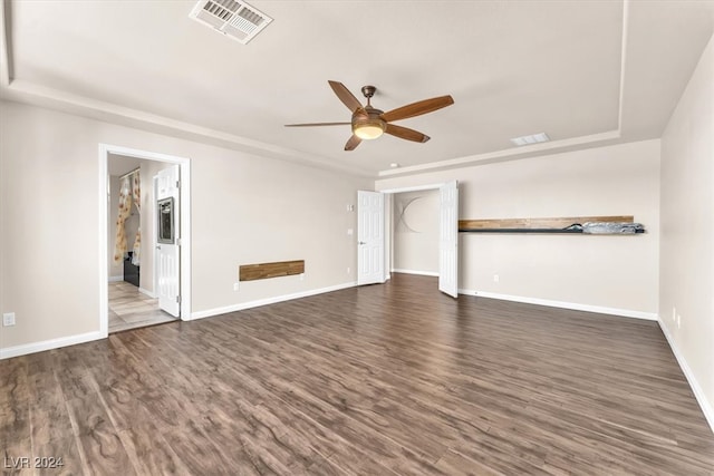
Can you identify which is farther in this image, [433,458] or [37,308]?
[37,308]

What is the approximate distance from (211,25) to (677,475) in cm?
374

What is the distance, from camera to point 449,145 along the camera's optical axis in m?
4.94

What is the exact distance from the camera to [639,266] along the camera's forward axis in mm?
4512

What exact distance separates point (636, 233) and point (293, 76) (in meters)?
4.96

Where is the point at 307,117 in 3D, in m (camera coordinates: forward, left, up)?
(3.74, 0.59, 1.42)

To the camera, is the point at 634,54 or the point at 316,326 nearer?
the point at 634,54

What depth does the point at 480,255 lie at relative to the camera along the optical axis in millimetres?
6023

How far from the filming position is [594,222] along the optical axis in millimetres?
4820

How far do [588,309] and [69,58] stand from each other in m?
6.79

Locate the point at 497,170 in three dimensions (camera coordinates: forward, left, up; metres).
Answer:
(5.82, -2.56, 1.25)

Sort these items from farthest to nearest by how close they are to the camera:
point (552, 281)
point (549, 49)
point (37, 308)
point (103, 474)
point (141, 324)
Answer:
point (552, 281) > point (141, 324) > point (37, 308) > point (549, 49) > point (103, 474)

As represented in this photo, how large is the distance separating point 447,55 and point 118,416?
350cm

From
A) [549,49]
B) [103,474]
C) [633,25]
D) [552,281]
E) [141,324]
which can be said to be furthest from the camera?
[552,281]

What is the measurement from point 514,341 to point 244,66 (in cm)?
387

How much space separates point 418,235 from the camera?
9242 mm

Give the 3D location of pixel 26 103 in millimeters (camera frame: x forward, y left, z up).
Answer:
(3168, 3299, 1346)

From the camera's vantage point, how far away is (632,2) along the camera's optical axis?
1.78m

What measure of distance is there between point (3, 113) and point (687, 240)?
643 cm

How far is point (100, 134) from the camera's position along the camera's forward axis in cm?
366

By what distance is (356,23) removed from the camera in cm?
209

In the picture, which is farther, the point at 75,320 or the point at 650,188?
the point at 650,188

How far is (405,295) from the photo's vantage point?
6.07 metres
